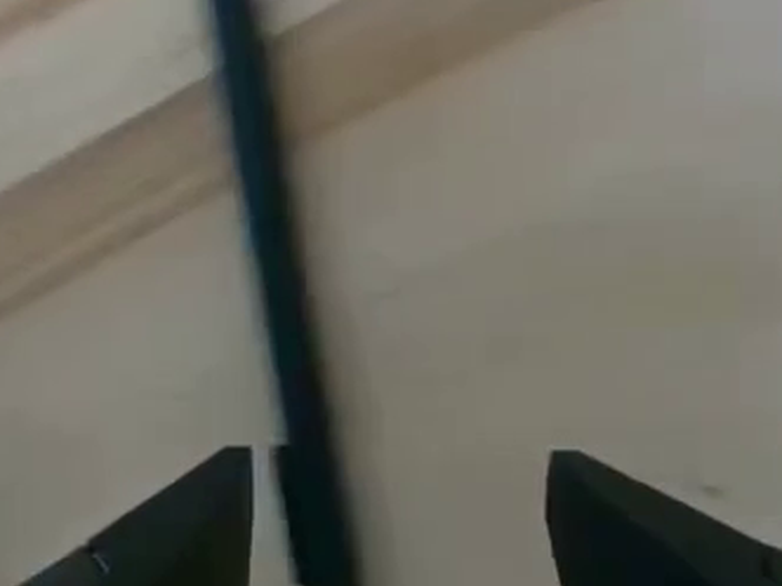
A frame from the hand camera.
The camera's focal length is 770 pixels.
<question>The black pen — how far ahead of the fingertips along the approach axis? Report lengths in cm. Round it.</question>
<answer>Roughly 5 centimetres</answer>
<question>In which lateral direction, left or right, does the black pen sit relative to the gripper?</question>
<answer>Left</answer>
